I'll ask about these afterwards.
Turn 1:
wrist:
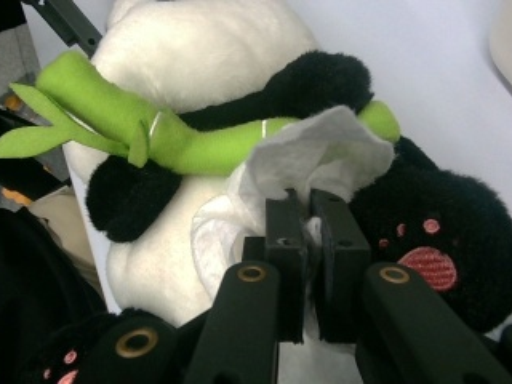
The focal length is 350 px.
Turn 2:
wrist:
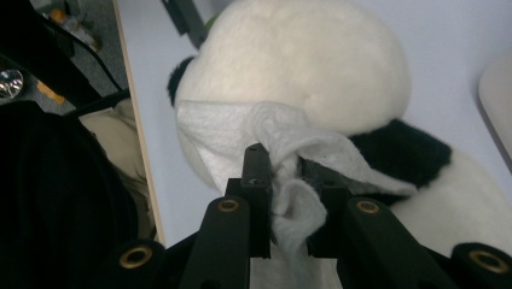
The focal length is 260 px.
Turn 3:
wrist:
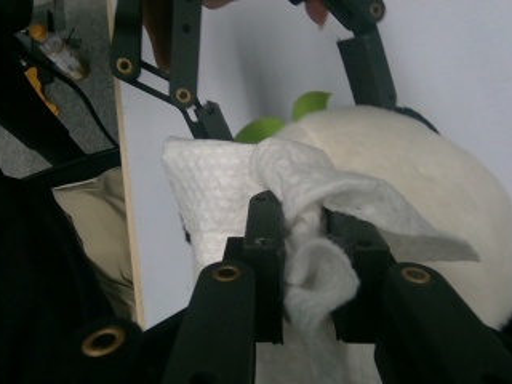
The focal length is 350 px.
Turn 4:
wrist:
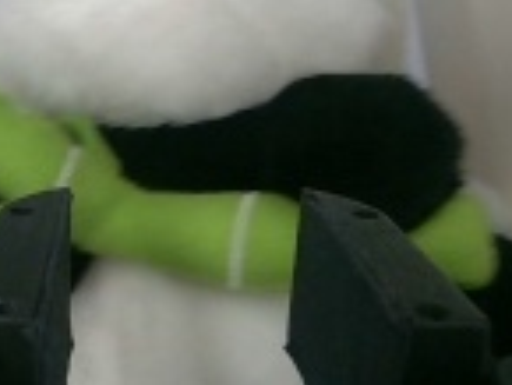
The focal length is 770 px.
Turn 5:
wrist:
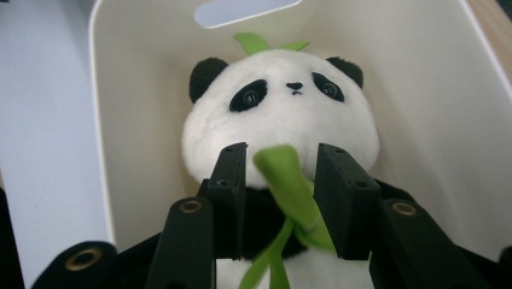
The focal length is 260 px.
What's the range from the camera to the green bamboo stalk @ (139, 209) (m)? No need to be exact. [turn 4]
Somewhere near 0.15 m.

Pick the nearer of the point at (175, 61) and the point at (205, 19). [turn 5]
The point at (175, 61), it seems.

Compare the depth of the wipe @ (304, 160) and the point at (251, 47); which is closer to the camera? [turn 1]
The wipe @ (304, 160) is in front.

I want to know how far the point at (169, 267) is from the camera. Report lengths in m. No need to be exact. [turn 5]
The depth is 0.05 m.

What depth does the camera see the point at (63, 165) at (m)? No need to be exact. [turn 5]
The depth is 0.28 m.

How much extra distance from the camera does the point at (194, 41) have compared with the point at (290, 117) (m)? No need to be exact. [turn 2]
Roughly 0.04 m farther from the camera.

